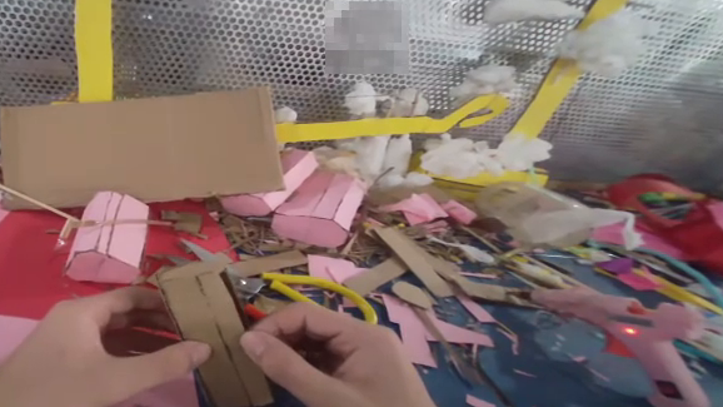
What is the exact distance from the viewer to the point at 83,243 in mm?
272

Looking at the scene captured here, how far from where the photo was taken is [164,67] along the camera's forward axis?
446mm

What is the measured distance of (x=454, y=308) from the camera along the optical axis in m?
0.464

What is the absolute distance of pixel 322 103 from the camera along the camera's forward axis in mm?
585

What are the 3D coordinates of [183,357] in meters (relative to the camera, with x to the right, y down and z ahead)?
(-0.095, 0.117, 0.207)

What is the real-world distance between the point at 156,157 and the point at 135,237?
0.449 ft

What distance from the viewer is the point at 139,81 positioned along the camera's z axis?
444 mm

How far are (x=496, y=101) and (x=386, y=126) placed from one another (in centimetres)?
16.0

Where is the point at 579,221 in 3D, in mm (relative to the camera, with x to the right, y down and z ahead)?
(230, 26, 609)

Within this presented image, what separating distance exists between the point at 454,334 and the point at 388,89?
406 mm

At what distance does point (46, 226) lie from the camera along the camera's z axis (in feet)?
1.069

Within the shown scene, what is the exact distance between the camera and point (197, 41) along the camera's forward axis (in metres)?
0.448

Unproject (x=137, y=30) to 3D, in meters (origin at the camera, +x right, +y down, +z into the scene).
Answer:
(-0.251, -0.278, 0.404)

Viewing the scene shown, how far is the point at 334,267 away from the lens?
44.3 centimetres

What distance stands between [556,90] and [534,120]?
0.054 meters

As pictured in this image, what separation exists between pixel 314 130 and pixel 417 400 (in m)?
0.431

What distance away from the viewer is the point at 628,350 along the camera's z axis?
1.501 ft
